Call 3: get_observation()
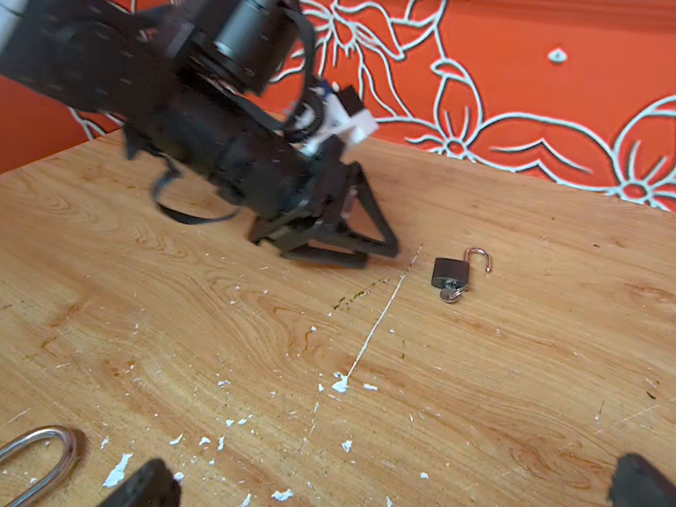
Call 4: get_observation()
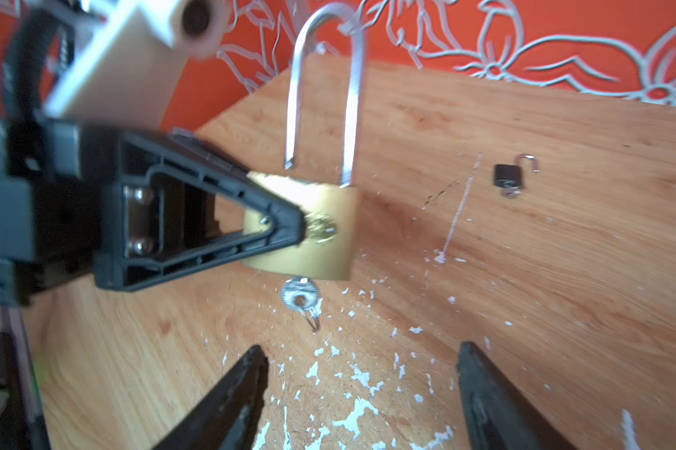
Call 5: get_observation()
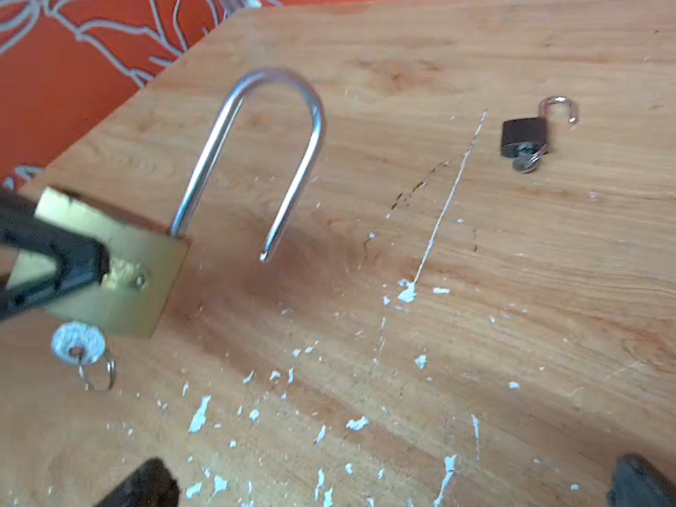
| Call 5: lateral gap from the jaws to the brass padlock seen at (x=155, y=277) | 9.8 cm left |
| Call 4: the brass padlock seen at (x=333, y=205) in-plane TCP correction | 1.2 cm left and 3.0 cm up |
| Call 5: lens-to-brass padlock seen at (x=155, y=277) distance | 19.4 cm |
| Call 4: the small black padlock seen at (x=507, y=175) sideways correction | 18.3 cm right |
